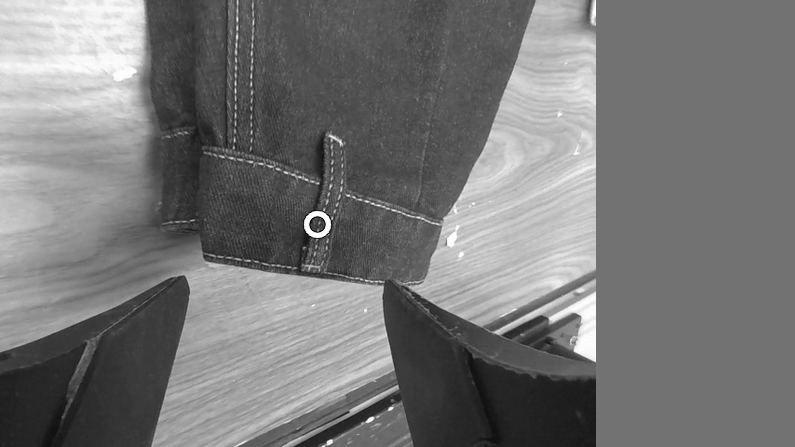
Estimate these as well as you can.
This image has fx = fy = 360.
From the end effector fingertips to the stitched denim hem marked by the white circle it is three centimetres.
